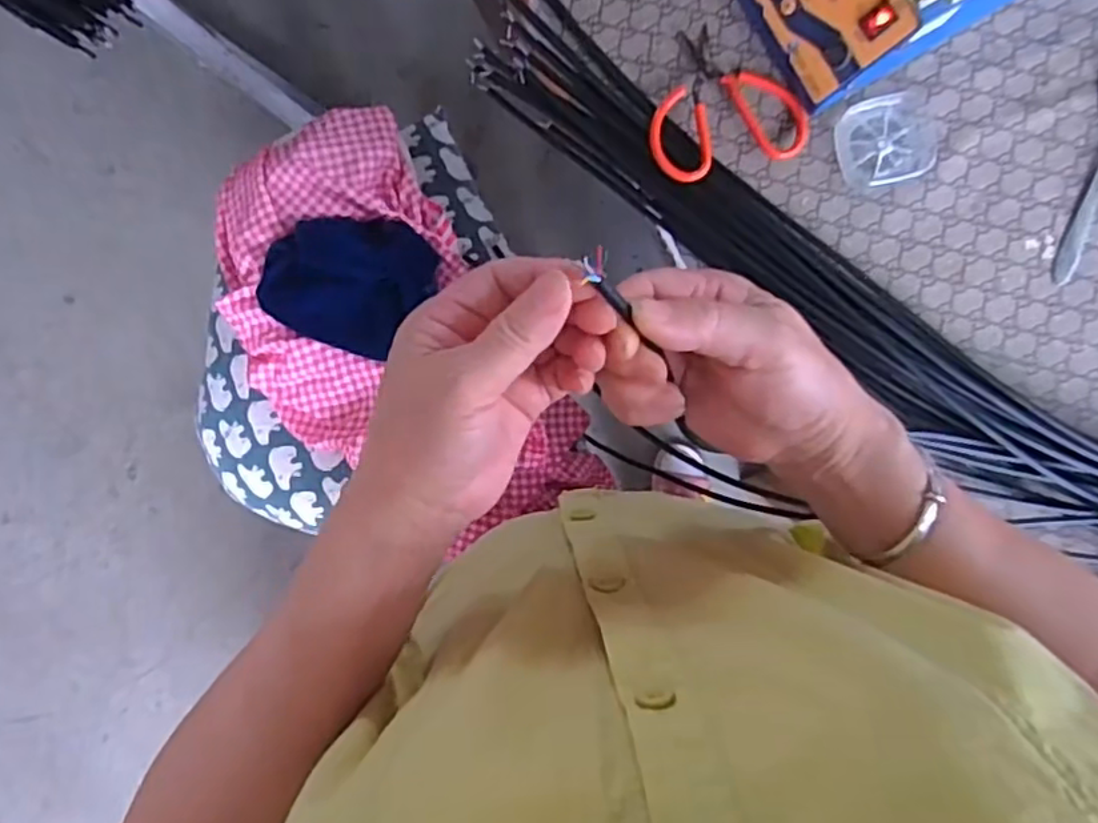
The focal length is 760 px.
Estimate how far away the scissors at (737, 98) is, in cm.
52.9
